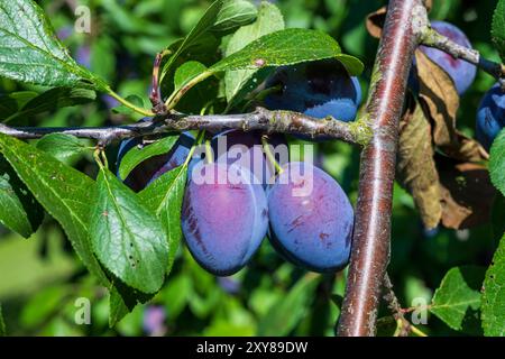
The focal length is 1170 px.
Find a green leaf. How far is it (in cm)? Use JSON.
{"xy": [287, 52], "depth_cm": 45.3}
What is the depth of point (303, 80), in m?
0.49
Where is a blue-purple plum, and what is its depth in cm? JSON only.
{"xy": [223, 218], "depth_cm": 46.8}
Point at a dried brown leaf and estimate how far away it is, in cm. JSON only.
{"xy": [419, 165], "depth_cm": 53.3}
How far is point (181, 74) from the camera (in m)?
0.47
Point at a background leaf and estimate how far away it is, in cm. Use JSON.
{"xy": [128, 236], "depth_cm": 43.3}
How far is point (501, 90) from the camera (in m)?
0.50
